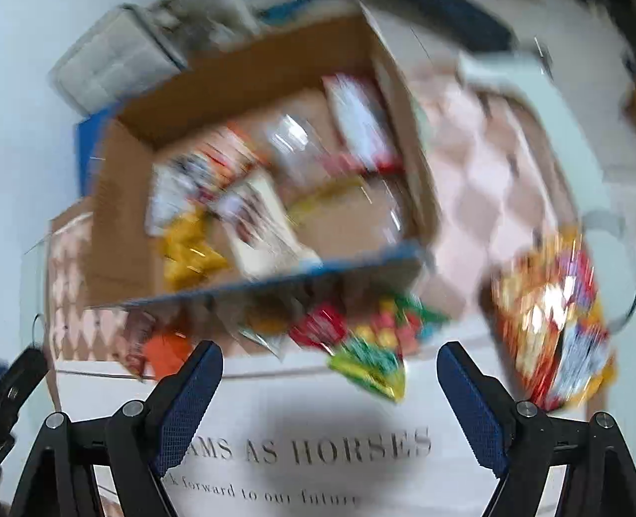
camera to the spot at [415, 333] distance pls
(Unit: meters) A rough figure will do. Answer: Its depth is about 0.27 m.
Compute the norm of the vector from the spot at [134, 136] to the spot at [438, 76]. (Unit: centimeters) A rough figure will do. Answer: It comes to 40 cm.
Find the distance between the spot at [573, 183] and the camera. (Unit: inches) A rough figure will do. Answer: Approximately 10 in.
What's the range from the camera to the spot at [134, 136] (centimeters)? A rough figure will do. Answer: Approximately 34 cm.
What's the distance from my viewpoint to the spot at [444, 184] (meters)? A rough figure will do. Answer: Around 0.29 m.
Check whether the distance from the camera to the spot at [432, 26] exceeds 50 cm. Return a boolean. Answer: true
